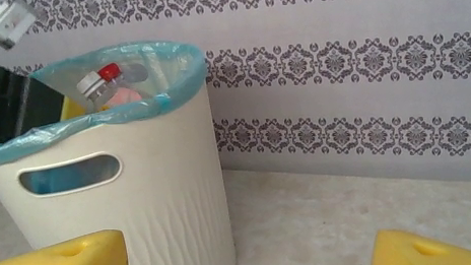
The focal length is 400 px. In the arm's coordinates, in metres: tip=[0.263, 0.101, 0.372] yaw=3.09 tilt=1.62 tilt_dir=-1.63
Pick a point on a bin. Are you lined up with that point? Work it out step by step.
Bin: at (158, 191)
Where the gripper would land, going straight down: below the image
Offset right in the image ≈ -0.114 m
Offset up in the image ≈ 0.248 m
Image right, in the arm's axes = (cos(yaw), sin(yaw)) = (cos(3.09), sin(3.09)) = (-0.999, 0.052)
Image up, in the arm's axes = (-sin(yaw), cos(yaw)) = (-0.052, -0.999)
Move = offset right * image right + offset up * image up = -0.114 * (-0.999, 0.052) + 0.248 * (-0.052, -0.999) = (0.101, -0.254) m
New position = tip + move = (0.263, 0.101) + (0.101, -0.254) = (0.364, -0.153) m
Distance to move = sqrt(0.101^2 + (-0.254)^2) = 0.273 m
Lined up (within 0.02 m)? 0.273 >= 0.02, so no
